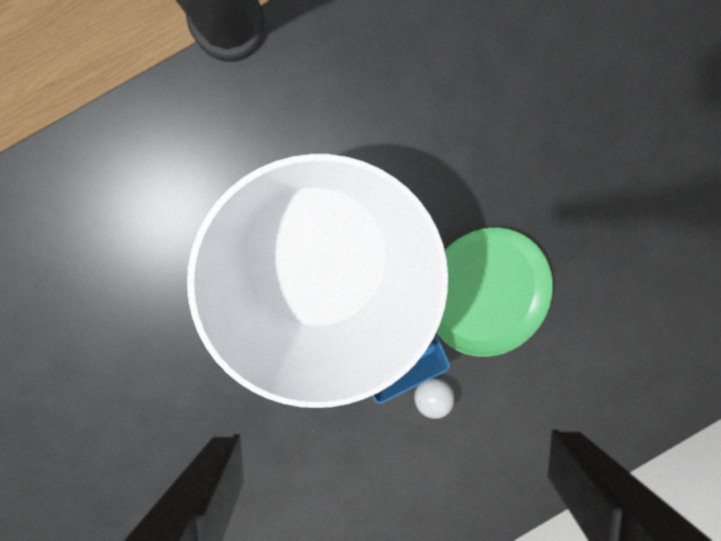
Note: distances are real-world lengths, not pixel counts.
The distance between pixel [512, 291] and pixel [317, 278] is 28.6 cm.
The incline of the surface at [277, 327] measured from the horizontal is 80 deg.
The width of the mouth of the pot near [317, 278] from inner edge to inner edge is 24.6 cm.
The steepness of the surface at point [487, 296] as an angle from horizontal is 0 deg.
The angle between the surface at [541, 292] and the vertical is 47 deg.
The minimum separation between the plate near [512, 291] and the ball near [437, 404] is 4.8 cm.
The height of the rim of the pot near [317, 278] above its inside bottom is 17.5 cm.
